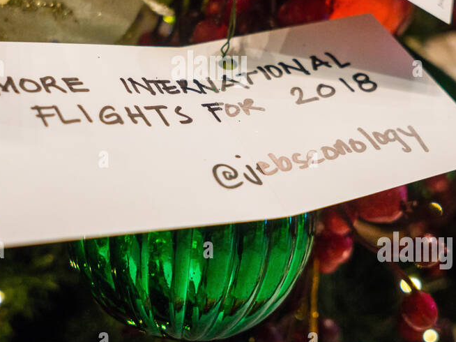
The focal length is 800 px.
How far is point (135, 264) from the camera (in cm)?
23.1
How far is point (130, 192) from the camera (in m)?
0.20
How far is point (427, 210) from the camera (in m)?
0.30
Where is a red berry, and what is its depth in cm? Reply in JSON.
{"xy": [378, 206], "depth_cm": 26.6}
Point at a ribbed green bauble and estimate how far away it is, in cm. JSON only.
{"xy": [196, 275], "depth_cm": 22.9}
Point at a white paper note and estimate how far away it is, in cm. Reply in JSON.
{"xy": [197, 133], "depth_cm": 22.4}
